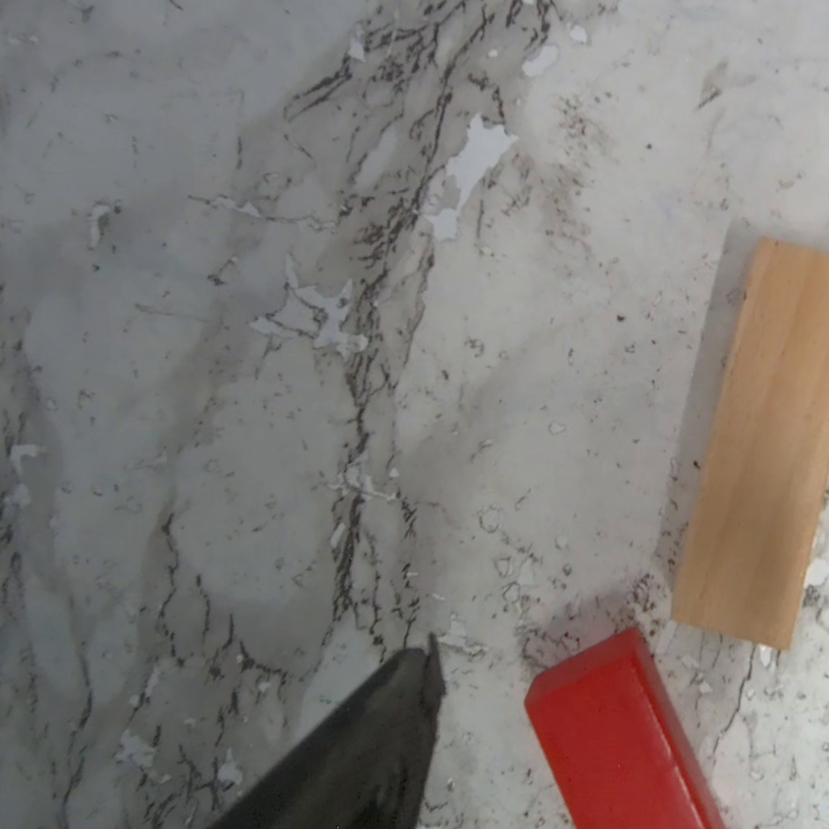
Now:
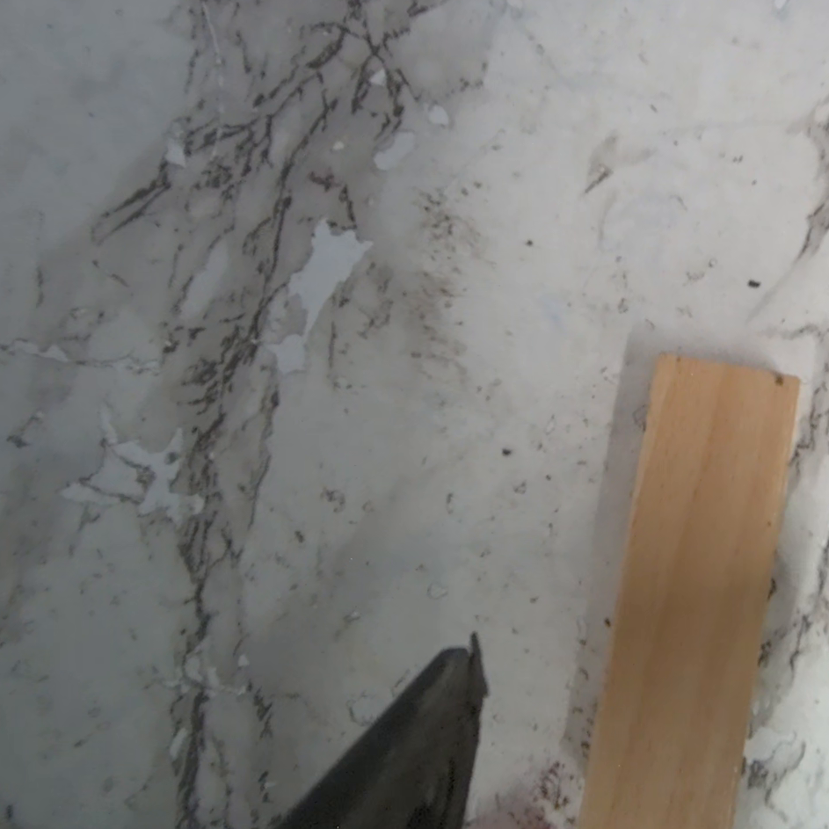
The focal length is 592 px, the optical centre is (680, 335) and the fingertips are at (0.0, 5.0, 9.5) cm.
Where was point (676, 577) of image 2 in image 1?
[762, 420]
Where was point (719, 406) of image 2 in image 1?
[807, 284]
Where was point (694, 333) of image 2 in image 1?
[782, 232]
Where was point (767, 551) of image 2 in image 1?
out of view
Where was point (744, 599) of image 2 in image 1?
[816, 441]
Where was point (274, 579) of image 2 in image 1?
[423, 408]
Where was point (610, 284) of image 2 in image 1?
[715, 186]
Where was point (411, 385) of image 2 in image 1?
[544, 257]
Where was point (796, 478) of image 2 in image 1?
out of view
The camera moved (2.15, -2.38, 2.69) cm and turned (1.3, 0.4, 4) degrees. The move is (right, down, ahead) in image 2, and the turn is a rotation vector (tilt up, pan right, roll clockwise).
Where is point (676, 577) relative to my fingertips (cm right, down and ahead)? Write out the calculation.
Same point in image 1: (762, 420)
Lens distortion: small
With the camera's turn undone = (762, 420) rotated by (-1.3, -0.4, -4) degrees = (764, 428)
Disparity in y = 428 − 577 = -149 px
Pixels from centre = 428 − 335 = 93 px
Depth = (focal length × move down − pixels from centre × move ahead) ÷ disparity = (592 × (-2.38) − 93 × 2.69) ÷ (-149) = (-1408.96 − 250.17) ÷ (-149) = -1659.13 ÷ (-149) = 11.1 cm
Right of the camera ≈ -0.1 cm
Down from the camera ≈ 4.2 cm
From the fingertips = (right, down, depth) − fingertips = (-0.1, 4.2, 11.1) − (0.0, 5.0, 9.5) = (-0.1, -0.8, 1.6) cm
Between the fingers? no
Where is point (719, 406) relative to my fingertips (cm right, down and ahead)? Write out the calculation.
Same point in image 1: (807, 284)
Lens distortion: small, but non-square pixels can throw off triangulation
Depth by eye ≈ 11.8 cm
Right of the camera = (x − centre x) × depth ÷ focal length = (719 − 680) × 11.8 ÷ 592 = 0.8 cm
Down from the camera = (y − centre y) × depth ÷ focal length = (406 − 335) × 11.8 ÷ 592 = 1.4 cm
From the fingertips = (right, down, depth) − fingertips = (0.8, 1.4, 11.8) − (0.0, 5.0, 9.5) = (0.8, -3.6, 2.3) cm
Between the fingers? no
